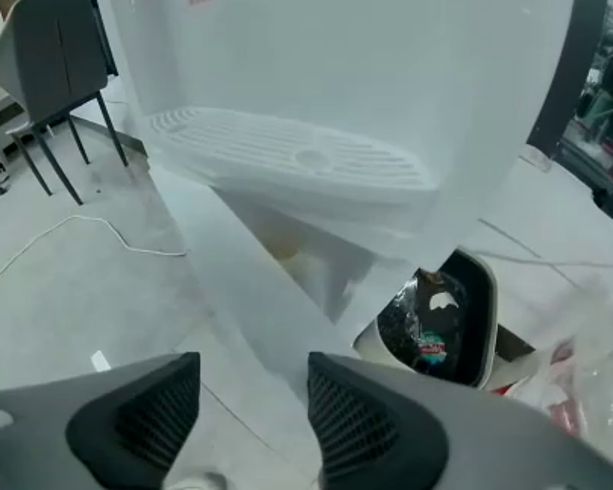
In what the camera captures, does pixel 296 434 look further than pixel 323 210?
Yes

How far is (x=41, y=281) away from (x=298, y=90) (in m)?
0.960

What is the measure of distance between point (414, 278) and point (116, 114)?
1.460m

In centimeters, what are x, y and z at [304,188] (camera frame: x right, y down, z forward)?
(-0.1, -2.8, 11.5)

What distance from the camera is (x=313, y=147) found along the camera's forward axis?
129 mm

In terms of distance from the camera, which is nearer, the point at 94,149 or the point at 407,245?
the point at 407,245

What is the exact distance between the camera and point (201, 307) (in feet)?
1.679

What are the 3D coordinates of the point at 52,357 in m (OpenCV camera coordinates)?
(-0.647, 0.313, 0.335)

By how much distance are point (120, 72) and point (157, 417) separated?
26.2 centimetres

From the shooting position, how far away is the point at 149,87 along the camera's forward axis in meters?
0.150

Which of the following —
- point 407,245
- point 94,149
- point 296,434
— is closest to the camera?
point 407,245

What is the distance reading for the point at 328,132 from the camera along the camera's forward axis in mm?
141

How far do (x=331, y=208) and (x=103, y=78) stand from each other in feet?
3.660

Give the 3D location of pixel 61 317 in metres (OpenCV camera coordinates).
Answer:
(-0.683, 0.221, 0.405)

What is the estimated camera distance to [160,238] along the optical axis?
0.628 metres

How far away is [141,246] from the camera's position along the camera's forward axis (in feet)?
1.970

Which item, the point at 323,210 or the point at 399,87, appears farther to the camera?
the point at 323,210

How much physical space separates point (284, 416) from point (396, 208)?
457 millimetres

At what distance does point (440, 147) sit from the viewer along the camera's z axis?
0.368 feet

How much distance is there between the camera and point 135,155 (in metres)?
0.943

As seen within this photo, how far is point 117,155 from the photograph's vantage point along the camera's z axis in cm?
94.7

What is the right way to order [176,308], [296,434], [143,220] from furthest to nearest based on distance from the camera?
[143,220], [176,308], [296,434]

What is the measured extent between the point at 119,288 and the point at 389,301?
661 mm
